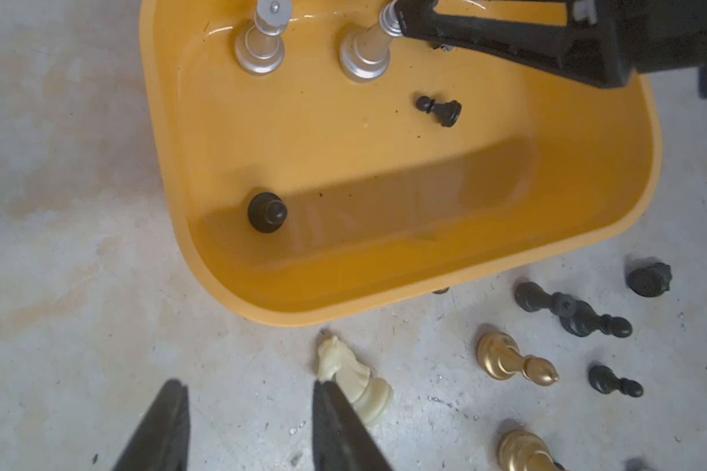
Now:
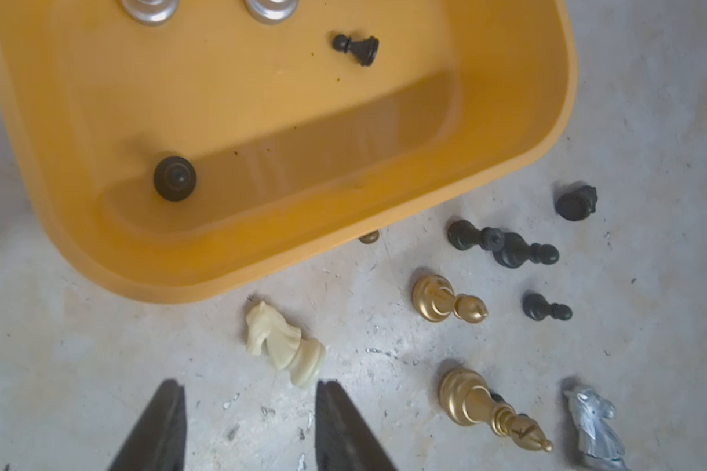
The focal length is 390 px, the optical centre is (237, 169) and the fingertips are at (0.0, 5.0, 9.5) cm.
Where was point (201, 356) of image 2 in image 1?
[273, 379]
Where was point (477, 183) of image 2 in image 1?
[552, 252]
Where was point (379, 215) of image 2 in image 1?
[453, 272]
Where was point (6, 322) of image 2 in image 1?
[109, 324]
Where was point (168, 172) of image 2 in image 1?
[267, 206]
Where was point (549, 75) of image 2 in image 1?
[631, 151]
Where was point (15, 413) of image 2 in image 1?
[107, 408]
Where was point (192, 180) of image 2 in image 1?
[284, 215]
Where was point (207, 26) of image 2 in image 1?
[304, 80]
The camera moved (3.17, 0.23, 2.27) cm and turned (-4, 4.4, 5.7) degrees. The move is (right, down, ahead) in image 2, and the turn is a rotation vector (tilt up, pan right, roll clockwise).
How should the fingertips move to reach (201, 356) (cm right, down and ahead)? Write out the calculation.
In image 1: (273, 379)
Lens distortion: small
Corrected for the turn = (273, 379) rotated by (4, -4.4, -5.7) degrees = (261, 341)
Shift in x = 261 - 201 = 60 px
Pixels from centre = 261 - 237 = 24 px
Depth = (focal length * move right - pixels from centre * move ahead) / shift = (390 * 3.17 - 24 * 2.27) / 60 = (1236.3 - 54.48) / 60 = 1181.82 / 60 = 19.7 cm
Right of the camera ≈ -1.9 cm
Down from the camera ≈ 8.9 cm
From the fingertips = (right, down, depth) - fingertips = (-1.9, 8.9, 19.7) - (0.0, 5.0, 9.5) = (-1.9, 3.9, 10.2) cm
Between the fingers? no
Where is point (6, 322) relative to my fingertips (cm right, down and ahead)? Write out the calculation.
In image 1: (109, 324)
Lens distortion: small
Corrected for the turn = (109, 324) rotated by (4, -4.4, -5.7) degrees = (94, 310)
Shift in x = 94 - 6 = 88 px
Pixels from centre = 94 - 237 = -143 px
Depth = (focal length * move right - pixels from centre * move ahead) / shift = (390 * 3.17 - (-143) * 2.27) / 88 = (1236.3 - (-324.61)) / 88 = 1560.91 / 88 = 17.7 cm
Right of the camera ≈ -10.5 cm
Down from the camera ≈ 6.5 cm
From the fingertips = (right, down, depth) - fingertips = (-10.5, 6.5, 17.7) - (0.0, 5.0, 9.5) = (-10.5, 1.5, 8.2) cm
Between the fingers? no
